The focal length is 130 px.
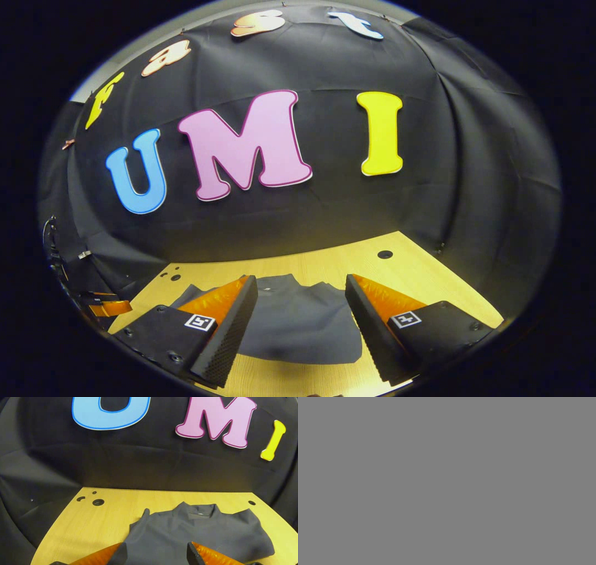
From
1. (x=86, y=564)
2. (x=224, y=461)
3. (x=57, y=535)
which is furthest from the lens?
(x=224, y=461)

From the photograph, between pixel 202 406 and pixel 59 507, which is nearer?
pixel 202 406

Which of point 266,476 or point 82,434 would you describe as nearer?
point 82,434

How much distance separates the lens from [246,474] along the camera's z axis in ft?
1.89

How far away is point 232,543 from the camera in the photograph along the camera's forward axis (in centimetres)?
31.3

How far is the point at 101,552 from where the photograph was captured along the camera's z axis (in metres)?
0.11

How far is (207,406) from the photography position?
0.38 meters

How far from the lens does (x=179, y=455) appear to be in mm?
529

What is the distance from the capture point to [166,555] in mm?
290

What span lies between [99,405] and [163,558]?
23.58 inches

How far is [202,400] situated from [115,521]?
62.3 cm

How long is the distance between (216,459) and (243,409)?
32.0cm

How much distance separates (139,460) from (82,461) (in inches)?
10.23

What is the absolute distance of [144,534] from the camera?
367 millimetres

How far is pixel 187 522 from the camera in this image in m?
0.43

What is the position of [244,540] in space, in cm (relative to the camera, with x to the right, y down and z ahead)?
(33.3, 23.2, 31.0)

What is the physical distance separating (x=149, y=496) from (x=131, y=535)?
28.3 centimetres

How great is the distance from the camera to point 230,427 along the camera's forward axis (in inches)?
16.64

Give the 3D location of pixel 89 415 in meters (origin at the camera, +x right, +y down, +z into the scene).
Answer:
(-0.223, -0.278, 0.381)

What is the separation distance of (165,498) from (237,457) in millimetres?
433

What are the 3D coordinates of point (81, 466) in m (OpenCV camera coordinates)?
(-0.308, -0.080, 0.525)

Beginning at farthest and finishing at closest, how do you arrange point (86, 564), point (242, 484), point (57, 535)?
point (242, 484), point (57, 535), point (86, 564)

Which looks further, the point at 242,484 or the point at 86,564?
the point at 242,484
